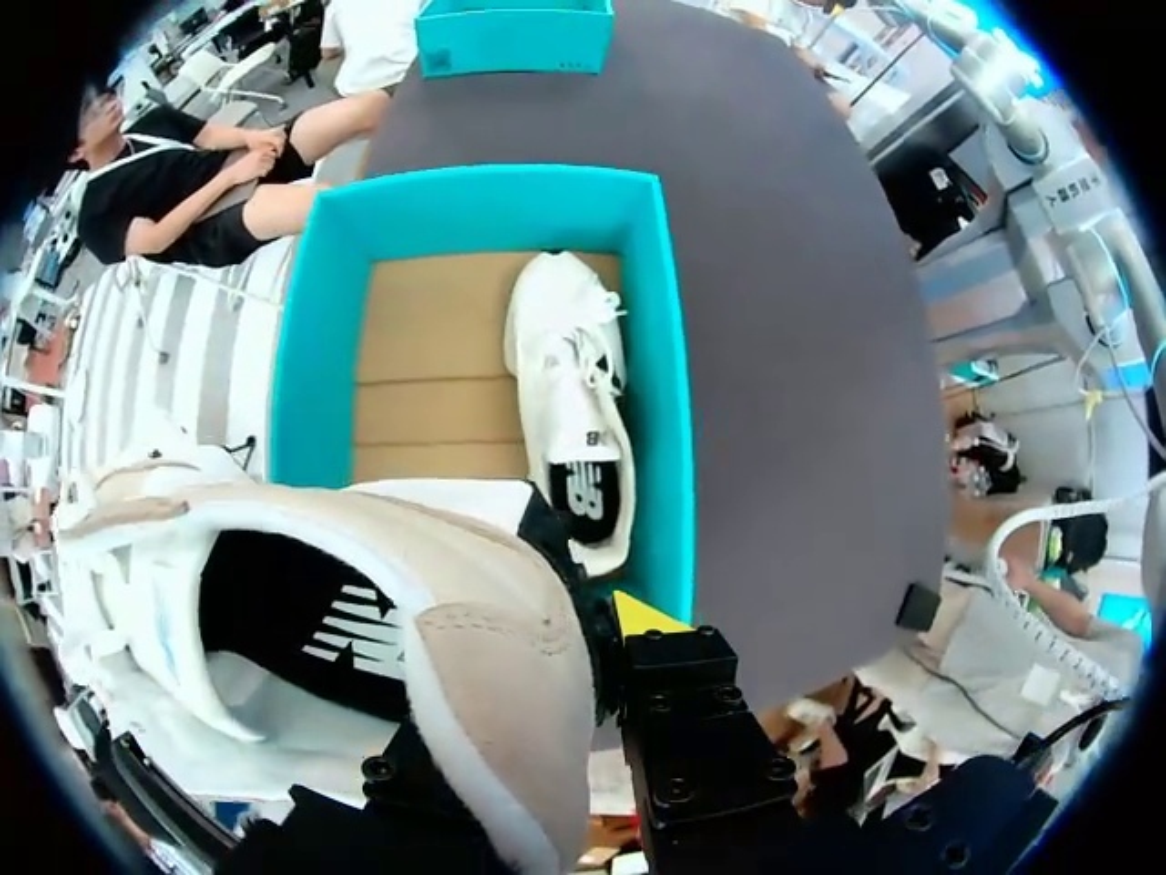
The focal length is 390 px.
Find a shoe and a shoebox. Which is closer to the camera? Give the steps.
Shoe: at (560, 345), depth ~ 29.4 cm
Shoebox: at (394, 387), depth ~ 35.4 cm
Comparison: 29.4 < 35.4
Closer to the camera: shoe
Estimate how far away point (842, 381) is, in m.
0.439
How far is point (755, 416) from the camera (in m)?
0.414
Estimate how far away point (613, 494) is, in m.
0.330
